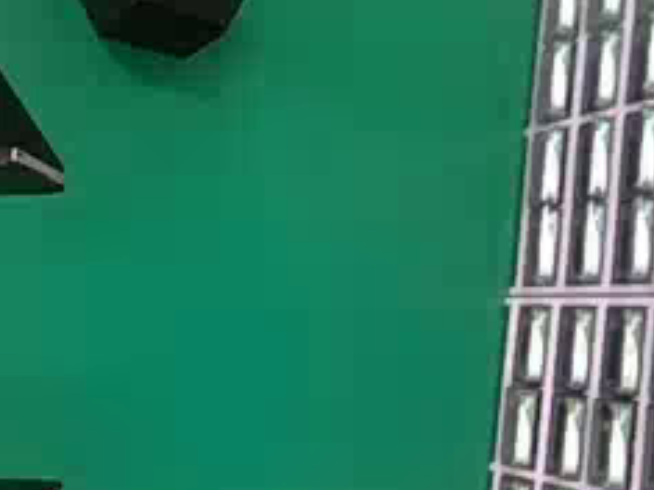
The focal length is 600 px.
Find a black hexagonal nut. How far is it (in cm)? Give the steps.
Position in the image: (171, 26)
Edges: (96, 27), (229, 27)
Size in the image = 229 - 96 = 133 px
Real size ≈ 6.9 cm
Depth = focal length · real size / size in the image = 600 · 6.9 / 133 = 31.1 cm
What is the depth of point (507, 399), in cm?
56.9
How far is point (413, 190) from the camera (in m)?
0.49
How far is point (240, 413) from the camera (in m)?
0.39
